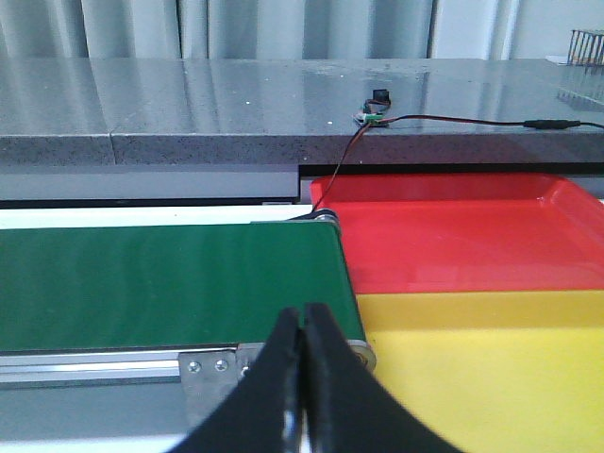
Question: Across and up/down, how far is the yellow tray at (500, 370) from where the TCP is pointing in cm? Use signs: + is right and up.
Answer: [14.3, -15.5]

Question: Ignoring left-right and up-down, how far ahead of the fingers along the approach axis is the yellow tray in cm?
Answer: 18.5

